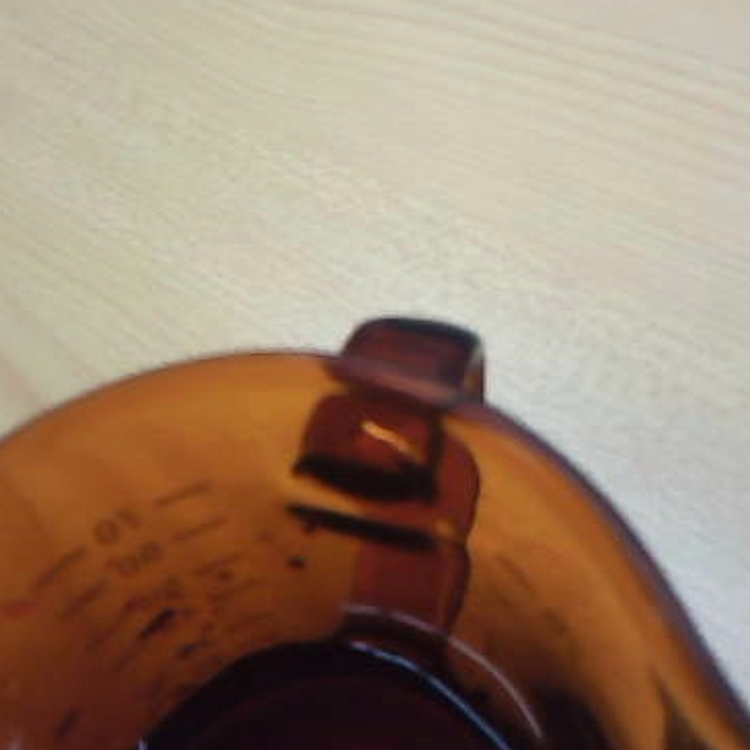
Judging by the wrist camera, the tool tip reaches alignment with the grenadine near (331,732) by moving down.
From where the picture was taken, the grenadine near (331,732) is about 10 cm away.
